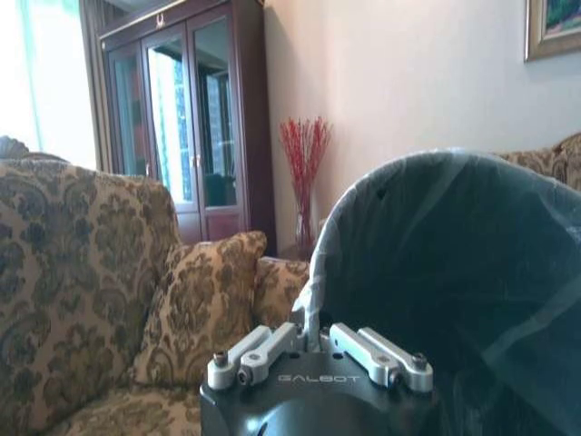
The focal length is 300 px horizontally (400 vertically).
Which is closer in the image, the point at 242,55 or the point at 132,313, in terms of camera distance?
the point at 132,313

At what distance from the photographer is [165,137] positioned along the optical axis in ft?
8.530

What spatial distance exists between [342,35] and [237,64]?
0.826 meters

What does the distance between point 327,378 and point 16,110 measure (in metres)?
3.238

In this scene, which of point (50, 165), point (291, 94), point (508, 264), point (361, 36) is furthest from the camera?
point (291, 94)

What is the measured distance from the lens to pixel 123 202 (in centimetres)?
109.3

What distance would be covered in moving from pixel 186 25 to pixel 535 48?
2.430m

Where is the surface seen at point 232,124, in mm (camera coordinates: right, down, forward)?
(-467, -535, 2248)

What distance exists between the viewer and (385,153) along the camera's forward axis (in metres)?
2.196

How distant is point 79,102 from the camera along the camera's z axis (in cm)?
274.0

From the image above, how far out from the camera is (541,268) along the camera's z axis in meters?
0.220

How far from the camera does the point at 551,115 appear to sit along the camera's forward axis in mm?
1794

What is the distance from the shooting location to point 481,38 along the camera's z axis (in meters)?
1.914

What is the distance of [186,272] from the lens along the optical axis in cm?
102.1

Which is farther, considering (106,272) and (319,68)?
(319,68)

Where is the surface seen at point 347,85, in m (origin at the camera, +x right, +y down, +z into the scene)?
(0.414, -0.775, 2.298)

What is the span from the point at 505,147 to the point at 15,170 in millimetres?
2421

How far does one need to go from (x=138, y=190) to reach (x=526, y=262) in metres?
1.234

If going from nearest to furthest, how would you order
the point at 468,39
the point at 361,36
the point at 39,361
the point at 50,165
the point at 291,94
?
the point at 39,361, the point at 50,165, the point at 468,39, the point at 361,36, the point at 291,94

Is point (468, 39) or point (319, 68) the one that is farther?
point (319, 68)

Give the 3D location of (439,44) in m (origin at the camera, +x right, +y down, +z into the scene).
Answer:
(0.999, -0.891, 2.014)

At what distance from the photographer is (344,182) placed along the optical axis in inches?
91.00

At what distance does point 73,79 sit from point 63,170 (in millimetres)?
2340
